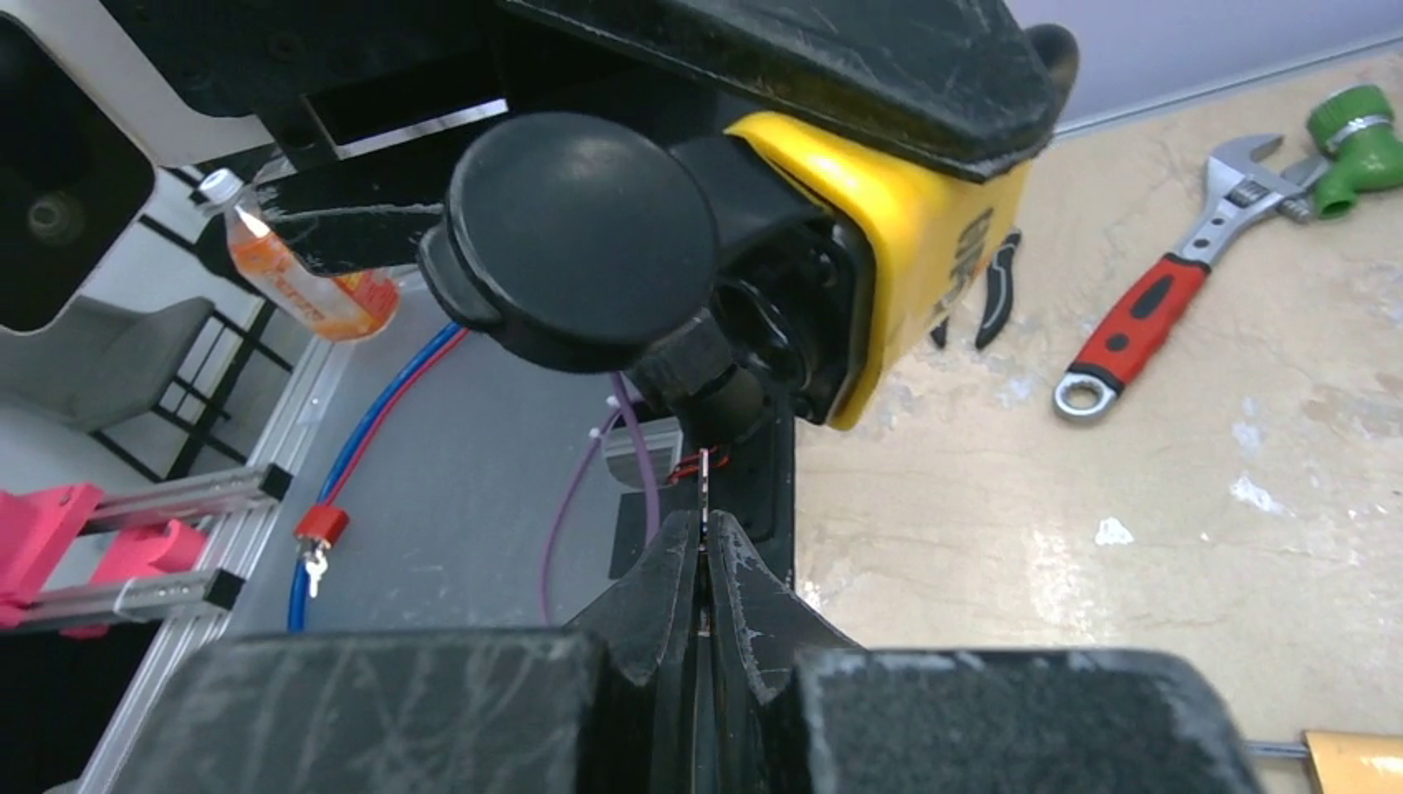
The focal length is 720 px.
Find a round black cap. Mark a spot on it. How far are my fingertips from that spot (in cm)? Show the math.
Where the fingertips would meet: pixel (705, 534), depth ≈ 14.8 cm
Round black cap: pixel (576, 232), depth ≈ 5.5 cm
Forward = object depth − fingertip depth = 5.5 − 14.8 = -9.3 cm
Right of the fingertips ≈ -0.9 cm
Down from the fingertips ≈ -4.0 cm
Straight-line distance = √(forward² + right² + down²) = √((-9.3)² + (-0.9)² + (-4.0)²) = 10.2 cm
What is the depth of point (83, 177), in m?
0.125
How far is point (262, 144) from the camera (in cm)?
13.6
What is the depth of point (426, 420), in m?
0.663
